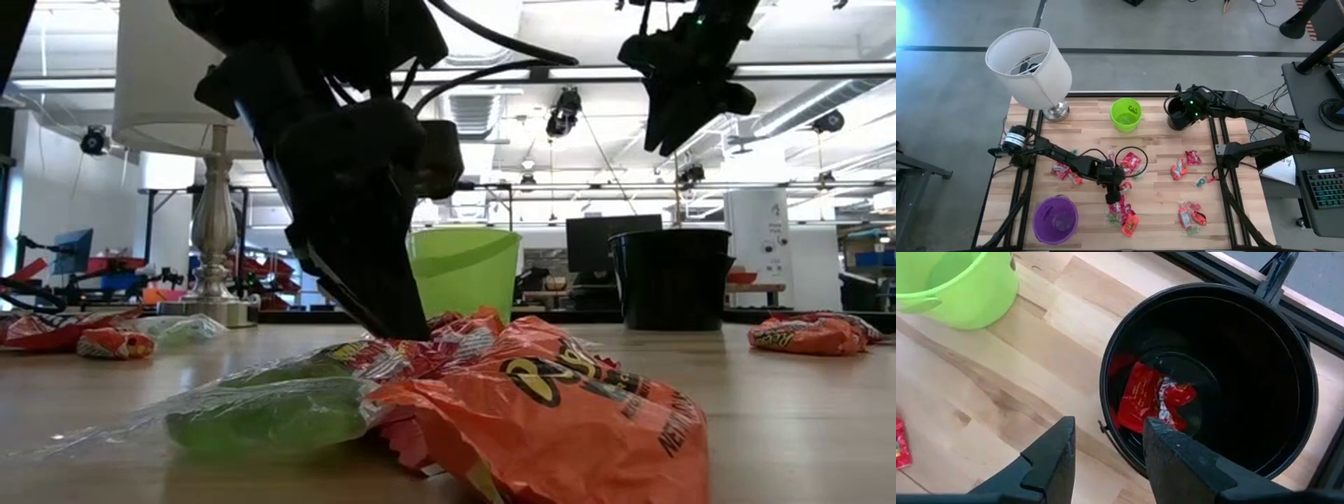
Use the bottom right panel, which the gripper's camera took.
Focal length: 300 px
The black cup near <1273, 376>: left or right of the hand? Right
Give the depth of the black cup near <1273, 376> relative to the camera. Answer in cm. 23.5cm
